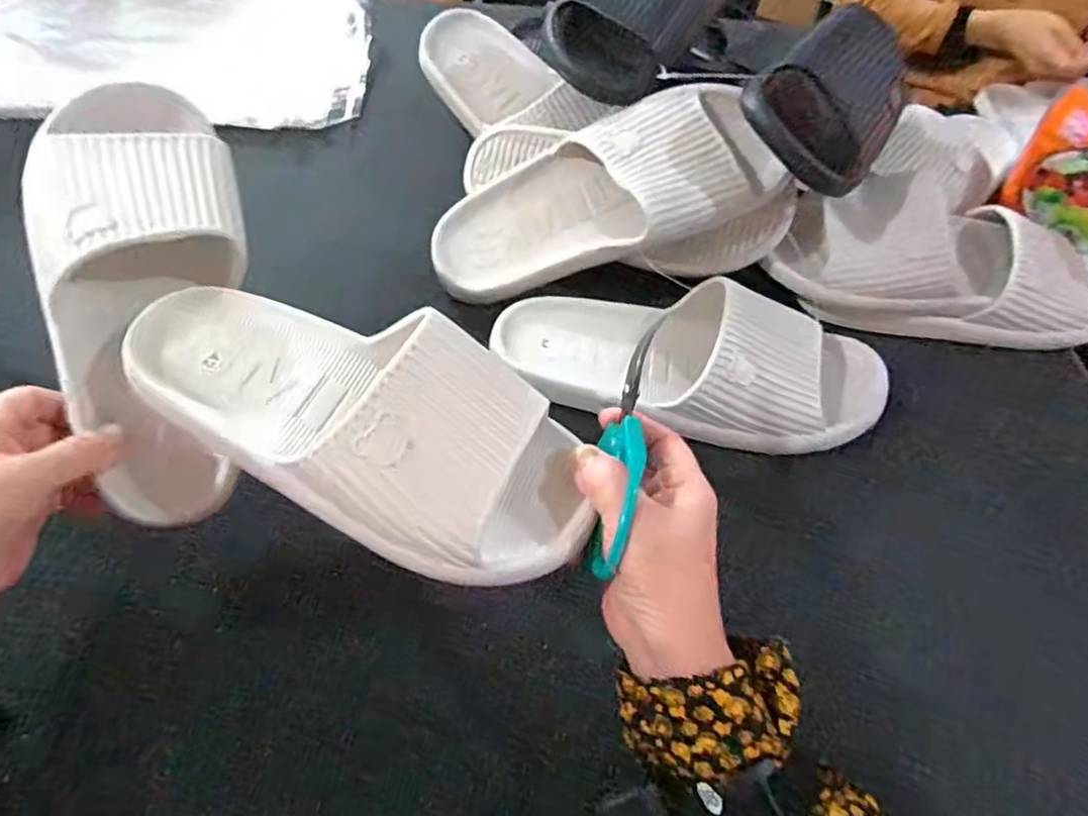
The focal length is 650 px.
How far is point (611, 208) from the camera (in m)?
0.469
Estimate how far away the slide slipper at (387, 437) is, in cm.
33.9
